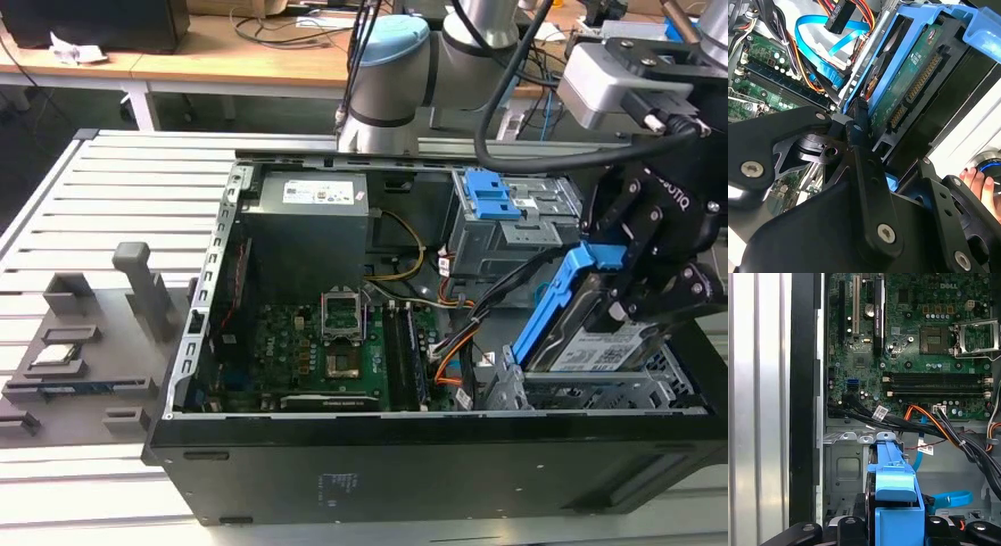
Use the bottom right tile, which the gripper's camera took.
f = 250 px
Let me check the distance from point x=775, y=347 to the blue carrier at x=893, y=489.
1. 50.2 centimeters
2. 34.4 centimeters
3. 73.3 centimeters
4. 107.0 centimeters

2

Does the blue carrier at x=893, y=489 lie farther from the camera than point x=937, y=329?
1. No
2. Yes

1

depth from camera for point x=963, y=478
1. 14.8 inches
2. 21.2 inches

1

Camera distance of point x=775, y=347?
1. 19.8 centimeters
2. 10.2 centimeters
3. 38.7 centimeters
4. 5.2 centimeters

3

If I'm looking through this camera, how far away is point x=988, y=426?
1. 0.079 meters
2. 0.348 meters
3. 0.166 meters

2

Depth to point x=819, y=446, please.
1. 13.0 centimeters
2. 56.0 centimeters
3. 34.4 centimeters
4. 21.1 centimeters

4

